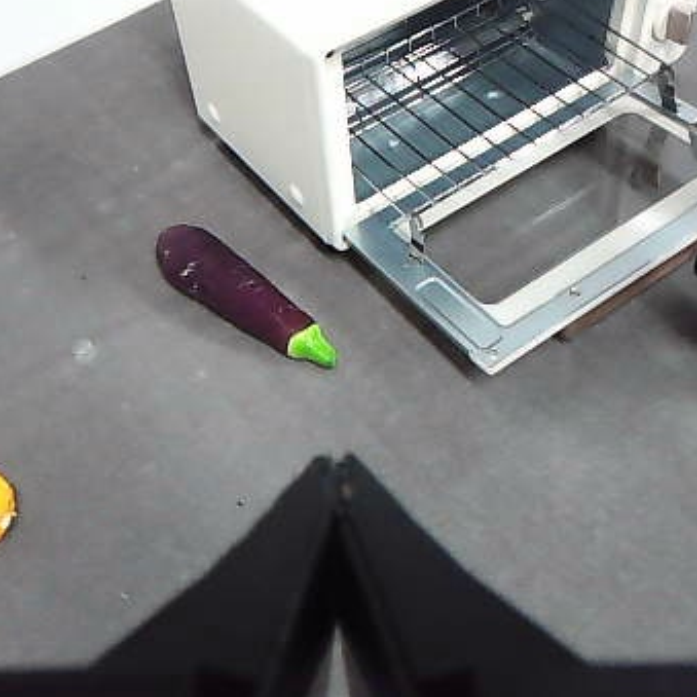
The purple eggplant: how wide? Use millimetres. Just the number. 37
